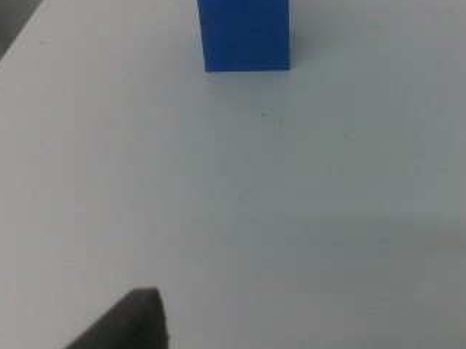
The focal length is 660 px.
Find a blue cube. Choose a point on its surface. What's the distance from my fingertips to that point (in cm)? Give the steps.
Where the fingertips would meet: pixel (347, 321), depth ≈ 11.9 cm
Blue cube: pixel (243, 3), depth ≈ 36.5 cm
Ahead = object depth − fingertip depth = 36.5 − 11.9 = 24.6 cm
Right of the fingertips ≈ -5.0 cm
Down from the fingertips ≈ -11.6 cm
Straight-line distance = √(ahead² + right² + down²) = √(24.6² + (-5.0)² + (-11.6)²) = 27.7 cm
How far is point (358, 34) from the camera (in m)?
0.432
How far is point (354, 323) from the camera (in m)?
0.258
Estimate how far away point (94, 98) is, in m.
0.370
